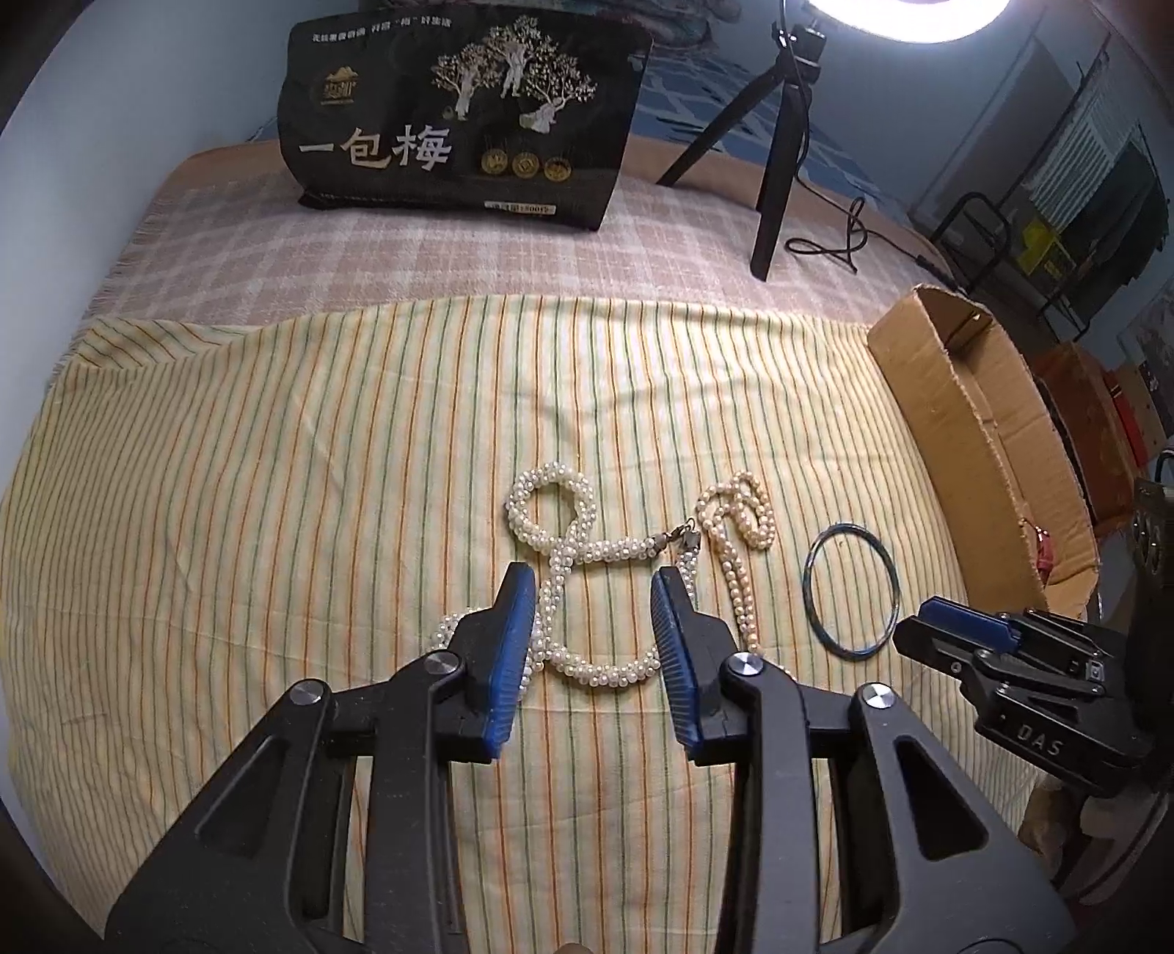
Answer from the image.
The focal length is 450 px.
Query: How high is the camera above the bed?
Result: 0.173 m
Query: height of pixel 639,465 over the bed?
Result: 0.000 m
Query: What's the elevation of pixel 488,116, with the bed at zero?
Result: 0.069 m
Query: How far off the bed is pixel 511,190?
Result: 0.023 m
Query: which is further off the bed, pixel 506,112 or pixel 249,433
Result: pixel 506,112
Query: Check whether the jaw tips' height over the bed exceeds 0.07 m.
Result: no
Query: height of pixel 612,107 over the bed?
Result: 0.087 m
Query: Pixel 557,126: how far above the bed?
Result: 0.069 m
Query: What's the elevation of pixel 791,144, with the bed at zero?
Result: 0.093 m
